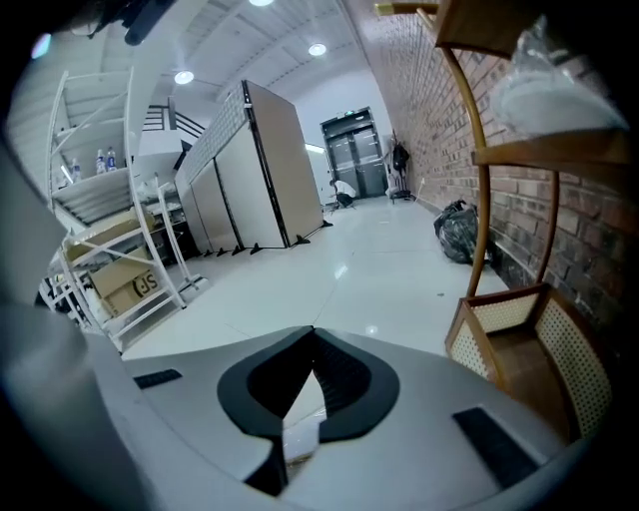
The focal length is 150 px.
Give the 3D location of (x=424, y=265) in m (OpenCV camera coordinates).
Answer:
(0.576, 0.068, 0.677)

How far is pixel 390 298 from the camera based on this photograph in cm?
54.6

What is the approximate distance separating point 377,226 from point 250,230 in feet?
4.831

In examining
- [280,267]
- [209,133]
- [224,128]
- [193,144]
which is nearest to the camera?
[280,267]

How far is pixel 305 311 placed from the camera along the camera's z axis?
60.1 centimetres

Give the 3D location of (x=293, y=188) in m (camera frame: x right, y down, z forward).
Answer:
(-0.220, -0.698, 1.539)

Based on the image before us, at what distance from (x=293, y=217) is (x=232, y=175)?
0.881 m

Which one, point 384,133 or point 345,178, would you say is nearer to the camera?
point 384,133

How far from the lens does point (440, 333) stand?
0.339 m

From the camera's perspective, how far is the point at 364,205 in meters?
3.618

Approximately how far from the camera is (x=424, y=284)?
1.814ft

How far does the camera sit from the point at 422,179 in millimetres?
1748

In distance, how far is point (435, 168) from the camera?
45.91 inches

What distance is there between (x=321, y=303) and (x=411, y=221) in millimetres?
1470

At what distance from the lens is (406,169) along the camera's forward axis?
2535 millimetres

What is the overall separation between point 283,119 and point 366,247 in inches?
66.26

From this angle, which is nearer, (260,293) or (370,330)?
(370,330)

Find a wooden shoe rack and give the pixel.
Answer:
[529,338]
